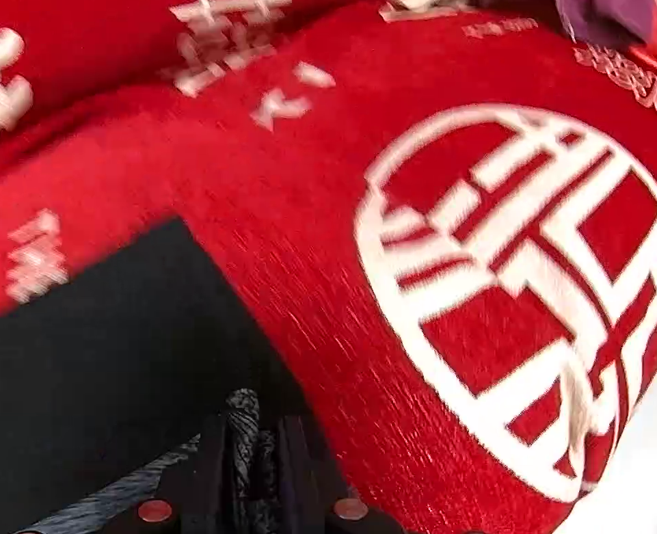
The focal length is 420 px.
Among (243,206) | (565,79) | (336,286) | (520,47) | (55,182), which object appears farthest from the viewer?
(520,47)

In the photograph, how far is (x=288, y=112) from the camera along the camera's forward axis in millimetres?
326

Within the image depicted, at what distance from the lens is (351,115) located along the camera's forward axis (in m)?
0.302

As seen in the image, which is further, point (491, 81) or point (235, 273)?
point (491, 81)

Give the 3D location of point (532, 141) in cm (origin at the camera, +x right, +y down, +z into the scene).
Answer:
(13.9, -8.7, 25.0)

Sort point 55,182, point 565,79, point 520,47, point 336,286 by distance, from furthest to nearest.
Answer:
point 520,47 → point 565,79 → point 55,182 → point 336,286

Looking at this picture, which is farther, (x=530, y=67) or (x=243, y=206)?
(x=530, y=67)

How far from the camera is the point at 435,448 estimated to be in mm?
129

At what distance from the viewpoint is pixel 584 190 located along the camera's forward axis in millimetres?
215

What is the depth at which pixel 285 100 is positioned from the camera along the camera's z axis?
0.344 metres

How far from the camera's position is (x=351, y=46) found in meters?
0.404

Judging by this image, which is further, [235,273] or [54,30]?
[54,30]

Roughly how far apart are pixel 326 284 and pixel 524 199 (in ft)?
0.412

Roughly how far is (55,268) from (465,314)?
0.198 metres

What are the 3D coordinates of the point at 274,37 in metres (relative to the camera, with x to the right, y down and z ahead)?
(-0.053, -0.289, 0.467)

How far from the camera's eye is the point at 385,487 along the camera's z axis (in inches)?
4.72

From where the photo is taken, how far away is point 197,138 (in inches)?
11.94

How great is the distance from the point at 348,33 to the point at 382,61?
0.115 m

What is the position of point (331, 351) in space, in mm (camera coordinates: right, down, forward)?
(1, 31, 154)

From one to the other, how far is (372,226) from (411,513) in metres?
0.134

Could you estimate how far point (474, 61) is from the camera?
356mm

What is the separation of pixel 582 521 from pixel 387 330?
0.111 metres
